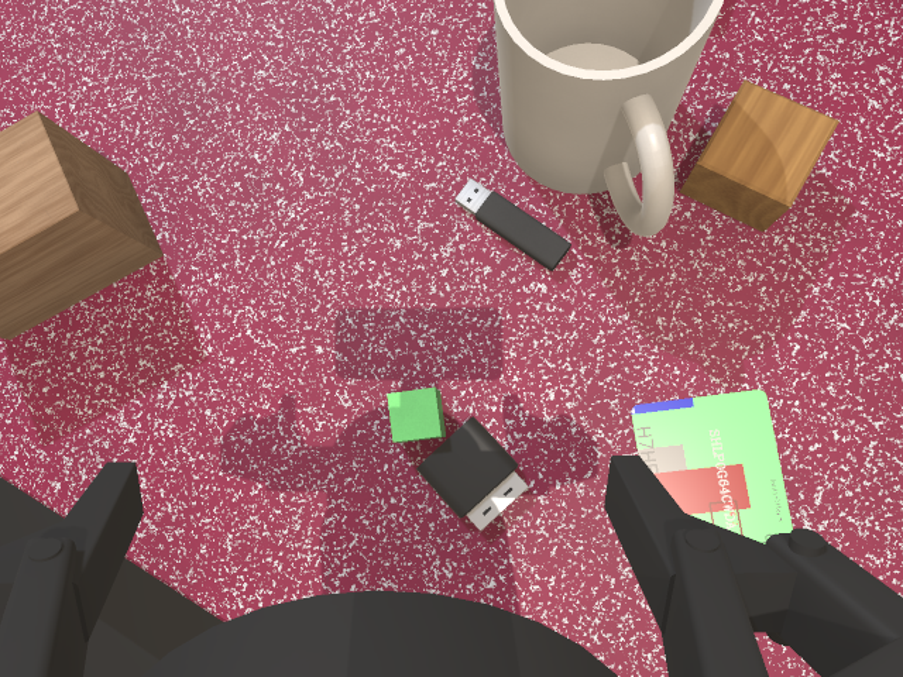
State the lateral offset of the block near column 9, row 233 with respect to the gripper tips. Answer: Left by 14.3 centimeters.
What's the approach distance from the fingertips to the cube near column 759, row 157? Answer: About 18.5 centimeters.
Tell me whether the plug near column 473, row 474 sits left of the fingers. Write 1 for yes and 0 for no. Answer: 0
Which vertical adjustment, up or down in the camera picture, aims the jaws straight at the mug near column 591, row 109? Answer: Up.
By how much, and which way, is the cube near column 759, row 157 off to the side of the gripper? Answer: Right by 14.8 centimeters.
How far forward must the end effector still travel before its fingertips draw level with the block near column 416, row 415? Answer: About 17.0 centimeters.
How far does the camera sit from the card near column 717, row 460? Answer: About 32.5 centimeters.
